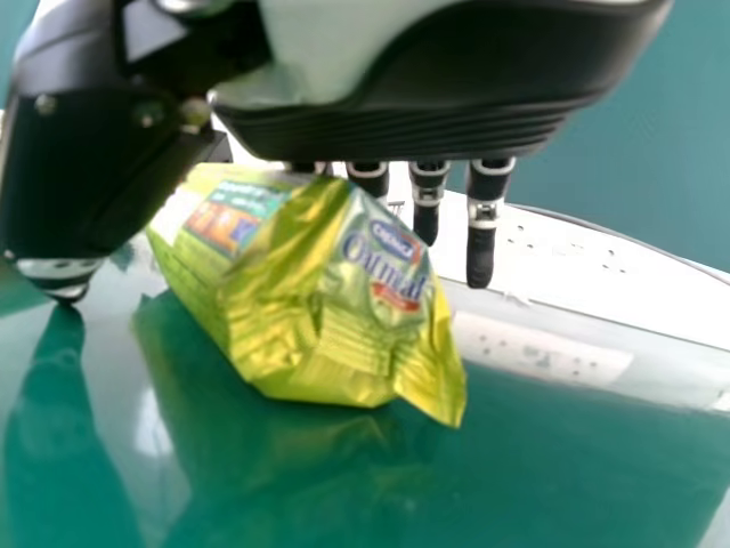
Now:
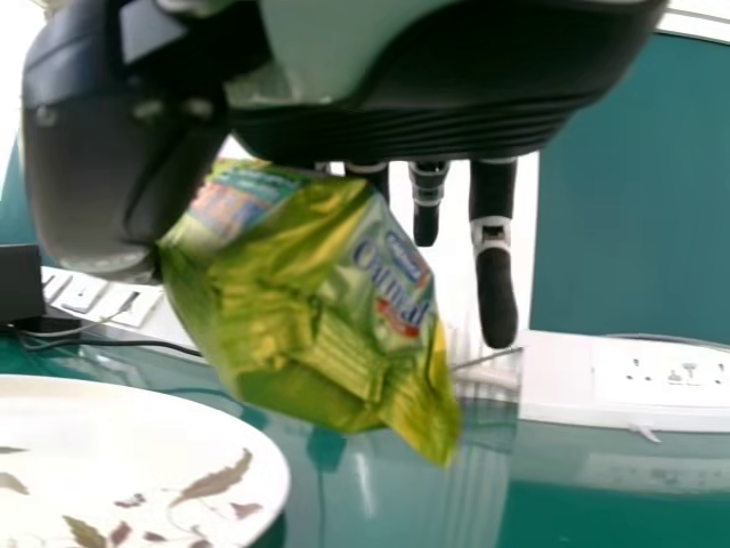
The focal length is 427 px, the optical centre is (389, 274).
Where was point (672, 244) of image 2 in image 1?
[580, 126]
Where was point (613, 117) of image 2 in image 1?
out of view
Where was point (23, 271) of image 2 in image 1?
out of view
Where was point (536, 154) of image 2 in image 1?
hidden
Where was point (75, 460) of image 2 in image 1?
out of view
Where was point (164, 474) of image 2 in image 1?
out of view
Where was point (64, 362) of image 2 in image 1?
out of view
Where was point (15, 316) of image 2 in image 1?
out of view
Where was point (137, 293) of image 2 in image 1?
hidden
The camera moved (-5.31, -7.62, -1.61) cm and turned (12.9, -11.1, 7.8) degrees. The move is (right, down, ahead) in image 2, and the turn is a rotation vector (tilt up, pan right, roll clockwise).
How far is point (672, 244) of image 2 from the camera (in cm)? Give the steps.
Match in image 1: (580, 126)
Lens distortion: too large to triangulate
Depth ≈ 48.4 cm
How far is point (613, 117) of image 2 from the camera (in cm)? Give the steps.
Match in image 1: out of view, so can't triangulate
Depth ≈ 51.8 cm
